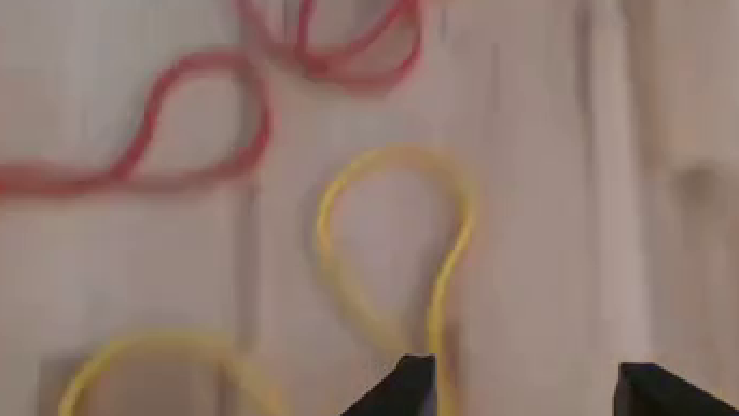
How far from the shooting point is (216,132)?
0.546ft

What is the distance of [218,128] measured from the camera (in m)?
0.167

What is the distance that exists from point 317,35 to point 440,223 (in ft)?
0.178

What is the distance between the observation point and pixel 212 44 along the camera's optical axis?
17.3 centimetres

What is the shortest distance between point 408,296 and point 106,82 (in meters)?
0.084

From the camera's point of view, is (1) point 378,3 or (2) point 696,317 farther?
(1) point 378,3

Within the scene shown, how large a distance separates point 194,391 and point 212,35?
82 millimetres

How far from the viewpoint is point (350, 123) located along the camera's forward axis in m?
0.167

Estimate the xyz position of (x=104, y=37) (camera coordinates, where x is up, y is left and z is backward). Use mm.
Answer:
(39, 60, -173)

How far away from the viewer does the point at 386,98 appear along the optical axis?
169mm

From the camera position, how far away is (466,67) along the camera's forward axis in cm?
17.1

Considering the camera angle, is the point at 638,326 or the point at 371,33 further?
the point at 371,33

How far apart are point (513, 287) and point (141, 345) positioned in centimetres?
8.1

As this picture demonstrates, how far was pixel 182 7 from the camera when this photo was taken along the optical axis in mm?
176

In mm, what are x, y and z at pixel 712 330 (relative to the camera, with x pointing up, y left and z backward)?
(-28, -79, -151)

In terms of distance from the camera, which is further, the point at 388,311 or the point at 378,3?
the point at 378,3

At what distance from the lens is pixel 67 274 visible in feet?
0.515

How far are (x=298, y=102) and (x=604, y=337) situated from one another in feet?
0.291

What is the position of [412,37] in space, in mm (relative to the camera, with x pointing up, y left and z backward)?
(41, -11, -173)

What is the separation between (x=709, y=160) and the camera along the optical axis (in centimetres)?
16.3
